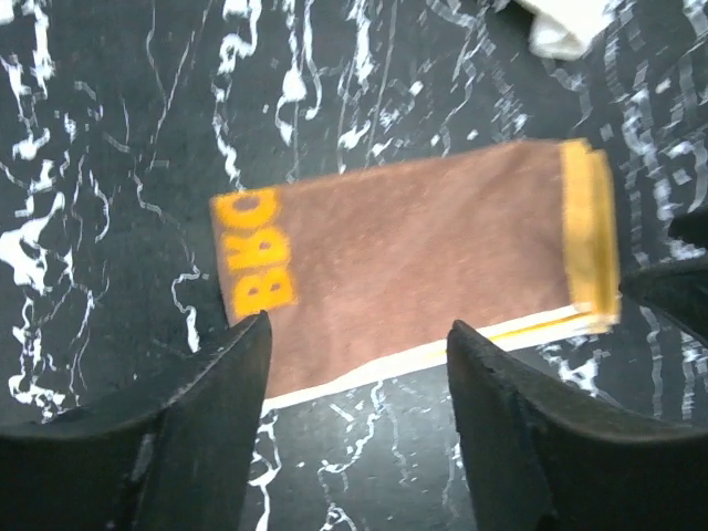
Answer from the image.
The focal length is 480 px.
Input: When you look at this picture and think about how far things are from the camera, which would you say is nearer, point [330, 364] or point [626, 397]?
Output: Point [330, 364]
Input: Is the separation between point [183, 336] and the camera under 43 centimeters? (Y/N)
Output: Y
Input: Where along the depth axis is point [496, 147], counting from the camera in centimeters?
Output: About 29.9 centimeters
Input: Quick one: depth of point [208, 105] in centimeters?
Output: About 29.4 centimeters
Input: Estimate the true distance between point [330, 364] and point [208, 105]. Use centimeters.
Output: About 17.4 centimeters
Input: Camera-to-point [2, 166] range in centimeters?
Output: About 27.5 centimeters
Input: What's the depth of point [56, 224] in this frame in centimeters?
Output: About 28.0 centimeters
